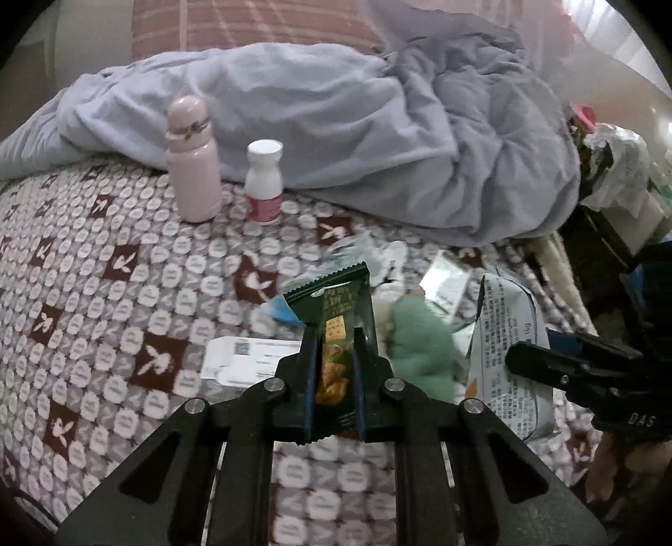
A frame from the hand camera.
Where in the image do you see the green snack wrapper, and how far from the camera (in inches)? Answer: <336, 332>, 4.4 in
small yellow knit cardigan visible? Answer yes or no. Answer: no
